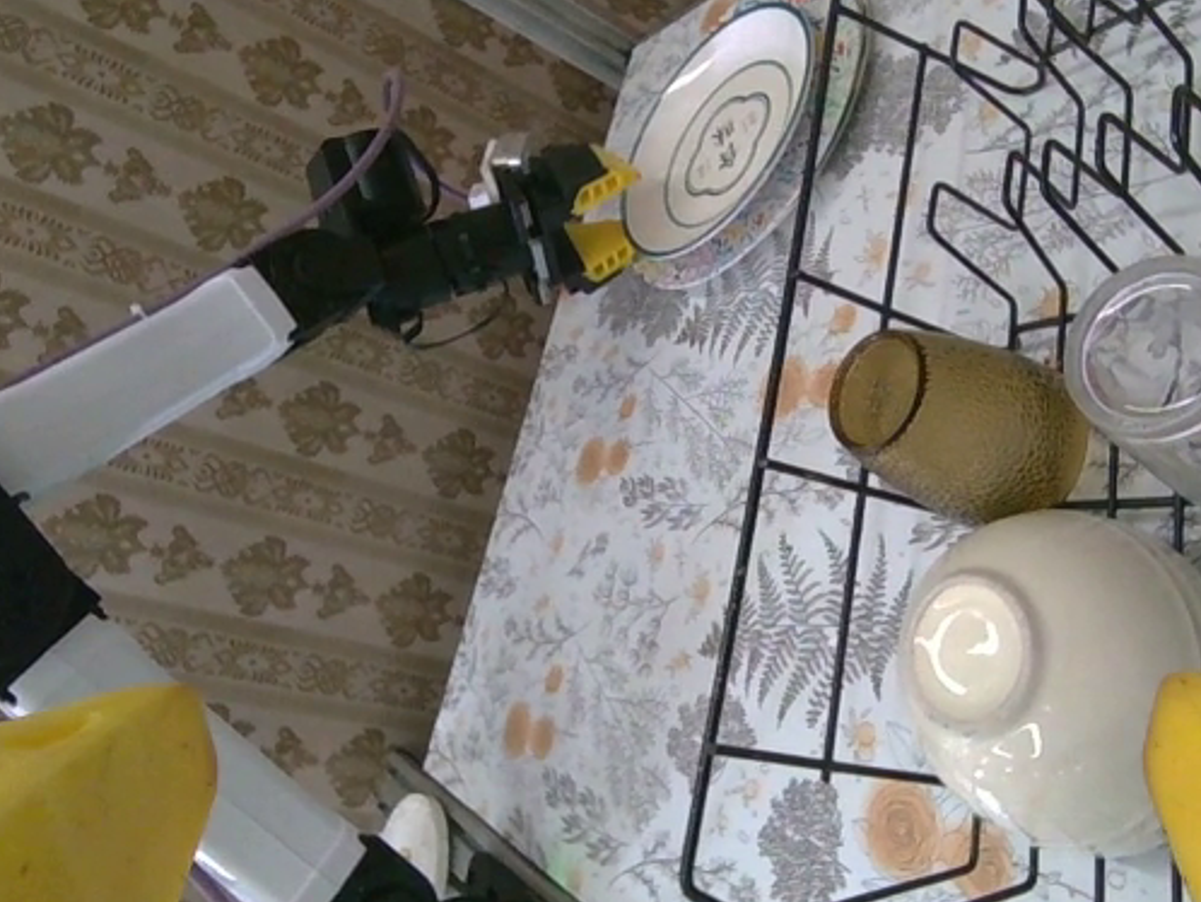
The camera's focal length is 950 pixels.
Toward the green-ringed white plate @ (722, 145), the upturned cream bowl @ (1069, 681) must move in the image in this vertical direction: up.
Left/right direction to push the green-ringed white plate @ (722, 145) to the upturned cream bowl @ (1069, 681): right.
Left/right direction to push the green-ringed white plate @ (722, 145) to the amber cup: right.
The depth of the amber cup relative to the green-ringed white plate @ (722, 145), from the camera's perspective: closer.
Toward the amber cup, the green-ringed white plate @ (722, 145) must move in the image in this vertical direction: down.
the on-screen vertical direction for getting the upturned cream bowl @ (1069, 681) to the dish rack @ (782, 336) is up
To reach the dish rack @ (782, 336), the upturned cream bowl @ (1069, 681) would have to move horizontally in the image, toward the left.
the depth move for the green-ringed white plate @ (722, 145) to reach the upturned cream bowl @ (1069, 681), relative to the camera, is closer
